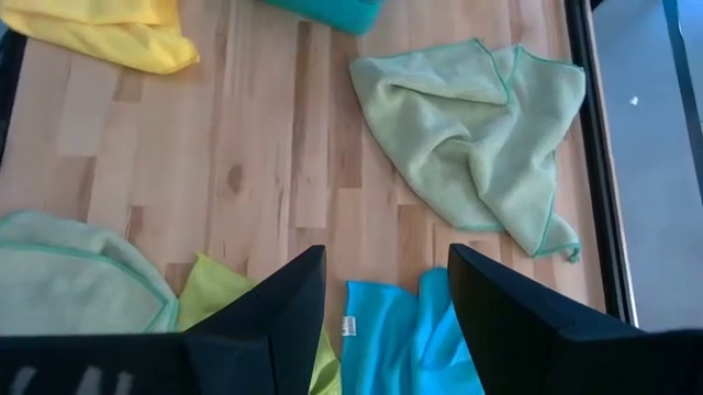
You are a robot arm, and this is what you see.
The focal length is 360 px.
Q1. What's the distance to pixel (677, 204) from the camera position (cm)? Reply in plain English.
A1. Pixel (677, 204) has a depth from the camera of 150.8cm.

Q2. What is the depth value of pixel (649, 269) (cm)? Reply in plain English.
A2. Pixel (649, 269) is at a depth of 142.1cm.

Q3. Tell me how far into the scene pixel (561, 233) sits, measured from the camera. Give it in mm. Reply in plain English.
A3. The distance between the lens and pixel (561, 233) is 445mm.

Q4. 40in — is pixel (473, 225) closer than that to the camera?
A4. yes

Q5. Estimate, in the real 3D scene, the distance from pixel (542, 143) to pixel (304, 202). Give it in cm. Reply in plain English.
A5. The segment joining pixel (542, 143) and pixel (304, 202) has a length of 30.7cm.

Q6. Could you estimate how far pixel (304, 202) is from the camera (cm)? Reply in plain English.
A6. The depth of pixel (304, 202) is 42.8cm.

